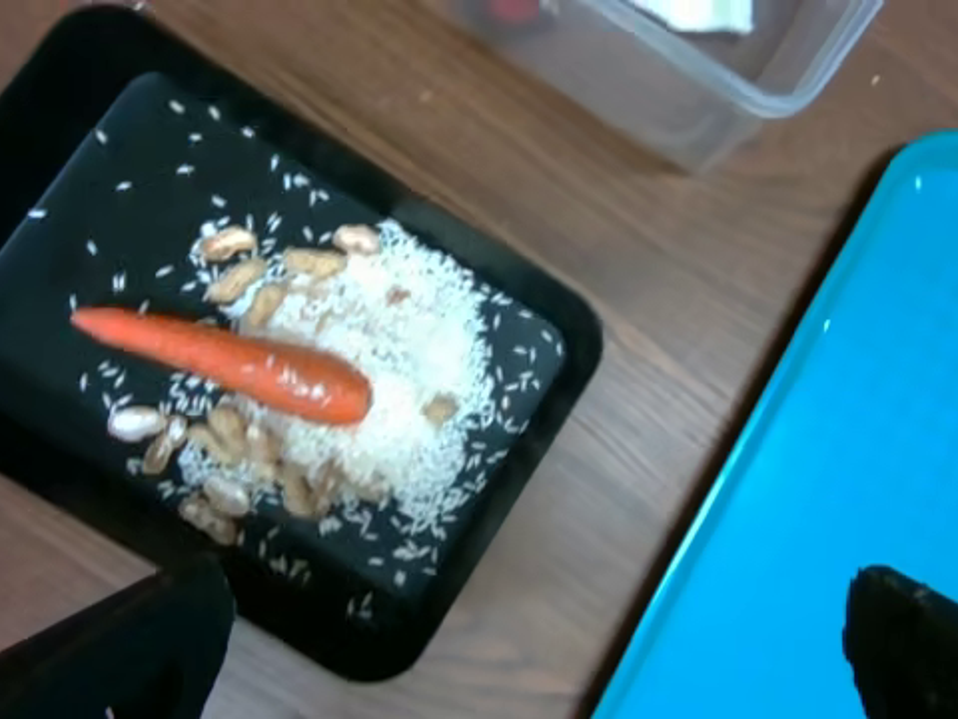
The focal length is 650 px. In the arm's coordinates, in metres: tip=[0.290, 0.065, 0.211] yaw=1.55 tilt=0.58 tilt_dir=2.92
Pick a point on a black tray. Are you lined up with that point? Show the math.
Black tray: at (20, 238)
Where the gripper would land: (479, 482)
Gap right in the image ≈ -0.213 m
Gap up in the image ≈ 0.111 m
Image right, in the arm's axes = (cos(yaw), sin(yaw)) = (cos(1.55), sin(1.55)) = (0.021, 1.000)
Image up, in the arm's axes = (-sin(yaw), cos(yaw)) = (-1.000, 0.021)
Move = gap right × image right + gap up × image up = -0.213 × (0.021, 1.000) + 0.111 × (-1.000, 0.021) = (-0.115, -0.211) m
Goal = tip + move = (0.290, 0.065) + (-0.115, -0.211) = (0.175, -0.146) m
Distance to move = √((-0.115)² + (-0.211)²) = 0.240 m
Lined up (within 0.02 m)? 0.240 ≥ 0.02, so no
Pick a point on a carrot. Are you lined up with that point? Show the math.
Carrot: at (228, 364)
Where the gripper would land: (479, 482)
Gap right in the image ≈ -0.111 m
Gap up in the image ≈ 0.052 m
Image right, in the arm's axes = (cos(yaw), sin(yaw)) = (cos(1.55), sin(1.55)) = (0.021, 1.000)
Image up, in the arm's axes = (-sin(yaw), cos(yaw)) = (-1.000, 0.021)
Move = gap right × image right + gap up × image up = -0.111 × (0.021, 1.000) + 0.052 × (-1.000, 0.021) = (-0.054, -0.110) m
Goal = tip + move = (0.290, 0.065) + (-0.054, -0.110) = (0.236, -0.045) m
Distance to move = √((-0.054)² + (-0.110)²) = 0.123 m
Lined up (within 0.02 m)? 0.123 ≥ 0.02, so no
